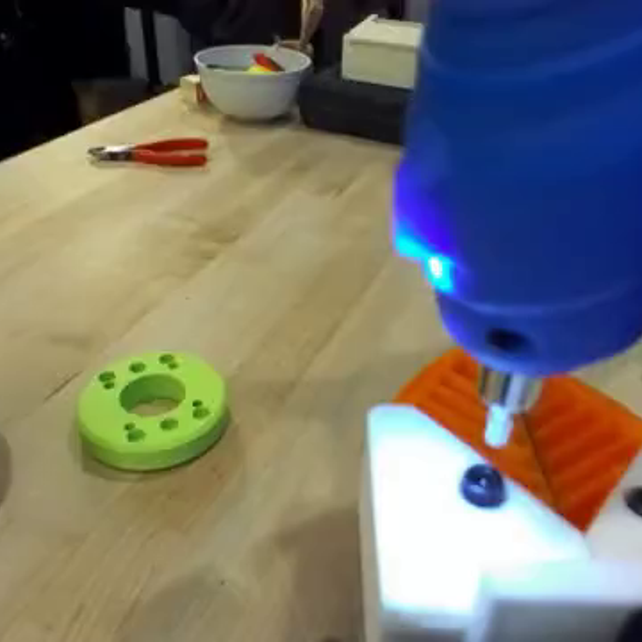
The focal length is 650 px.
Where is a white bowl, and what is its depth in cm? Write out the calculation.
Location: (252, 81)
Edge pixels: (200, 82), (300, 82)
Size in the image = 300 - 200 = 100 px
Physical size ~ 12.8 cm
Distance from the camera = focal length * physical size / size in the image = 650 * 12.8 / 100 = 83.2 cm
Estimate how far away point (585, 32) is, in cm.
6.6
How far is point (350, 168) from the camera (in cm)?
74.8
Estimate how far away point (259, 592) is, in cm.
30.8
